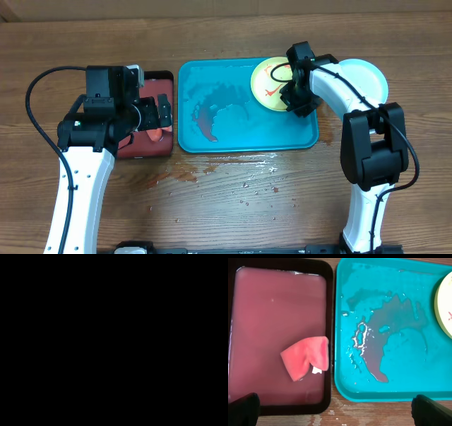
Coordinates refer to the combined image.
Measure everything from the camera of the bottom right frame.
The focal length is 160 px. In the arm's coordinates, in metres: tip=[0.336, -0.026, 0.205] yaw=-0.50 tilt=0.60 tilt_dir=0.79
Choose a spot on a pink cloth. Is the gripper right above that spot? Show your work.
Pink cloth: at (307, 357)
Where the gripper would land: (315, 376)
Offset right in the picture: about -0.016 m
Offset up in the picture: about 0.035 m
Picture right, in the arm's axes = (cos(yaw), sin(yaw)) = (cos(-0.50), sin(-0.50)) = (0.878, -0.479)
Picture up, in the arm's axes = (-sin(yaw), cos(yaw)) = (0.479, 0.878)
Move = offset right * picture right + offset up * picture up = -0.016 * (0.878, -0.479) + 0.035 * (0.479, 0.878) = (0.003, 0.038) m
Goal = tip + move = (0.336, -0.026) + (0.003, 0.038) = (0.339, 0.012) m
Length of the move = sqrt(0.003^2 + 0.038^2) = 0.038 m
Lined up (within 0.02 m)? 0.038 >= 0.02, so no
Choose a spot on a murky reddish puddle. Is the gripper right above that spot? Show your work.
Murky reddish puddle: at (384, 331)
Where the gripper would land: (315, 376)
Offset right in the picture: about 0.143 m
Offset up in the picture: about 0.094 m
Picture right, in the arm's axes = (cos(yaw), sin(yaw)) = (cos(-0.50), sin(-0.50)) = (0.878, -0.479)
Picture up, in the arm's axes = (-sin(yaw), cos(yaw)) = (0.479, 0.878)
Move = offset right * picture right + offset up * picture up = 0.143 * (0.878, -0.479) + 0.094 * (0.479, 0.878) = (0.171, 0.014) m
Goal = tip + move = (0.336, -0.026) + (0.171, 0.014) = (0.507, -0.012) m
Length of the move = sqrt(0.171^2 + 0.014^2) = 0.172 m
Lined up (within 0.02 m)? 0.172 >= 0.02, so no
